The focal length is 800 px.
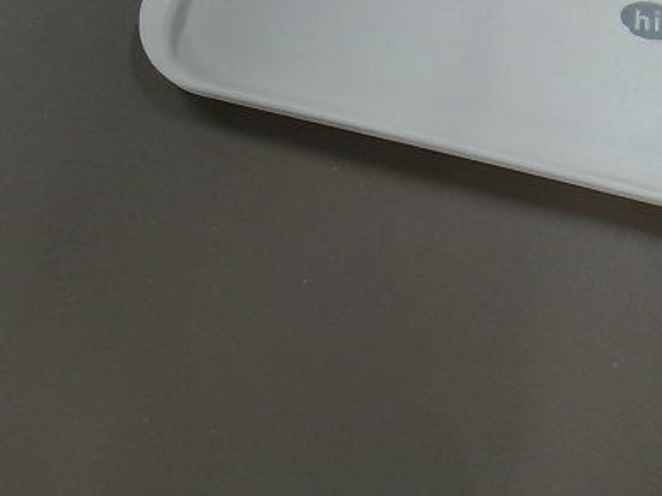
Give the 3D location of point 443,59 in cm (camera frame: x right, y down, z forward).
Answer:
(4.6, -7.7, 32.9)

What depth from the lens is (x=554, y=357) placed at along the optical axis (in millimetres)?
293

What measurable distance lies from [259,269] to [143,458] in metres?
0.08

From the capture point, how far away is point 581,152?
0.31m

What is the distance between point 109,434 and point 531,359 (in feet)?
0.53

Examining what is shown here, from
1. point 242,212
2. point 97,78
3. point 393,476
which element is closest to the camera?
point 393,476

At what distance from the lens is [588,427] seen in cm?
28.5

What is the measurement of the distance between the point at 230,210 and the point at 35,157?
87 millimetres

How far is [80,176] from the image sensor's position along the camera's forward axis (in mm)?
330

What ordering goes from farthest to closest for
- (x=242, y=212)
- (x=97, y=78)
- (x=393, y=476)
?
(x=97, y=78)
(x=242, y=212)
(x=393, y=476)

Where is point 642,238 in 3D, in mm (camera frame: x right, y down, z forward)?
(118, -4, 302)

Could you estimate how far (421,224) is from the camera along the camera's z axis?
31.2 cm

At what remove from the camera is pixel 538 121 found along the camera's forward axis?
317mm

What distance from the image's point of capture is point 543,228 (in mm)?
307

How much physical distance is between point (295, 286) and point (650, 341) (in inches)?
5.27

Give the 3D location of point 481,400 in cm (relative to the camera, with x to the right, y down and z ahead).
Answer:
(5.5, 5.6, 29.1)

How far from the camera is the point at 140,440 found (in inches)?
11.72

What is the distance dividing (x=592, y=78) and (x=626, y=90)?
0.56 inches

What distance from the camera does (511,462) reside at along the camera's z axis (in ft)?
0.93

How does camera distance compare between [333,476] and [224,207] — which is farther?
[224,207]

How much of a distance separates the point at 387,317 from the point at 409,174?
2.31 inches

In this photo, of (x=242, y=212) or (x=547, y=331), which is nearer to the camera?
(x=547, y=331)

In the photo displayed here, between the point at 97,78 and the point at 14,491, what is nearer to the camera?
the point at 14,491
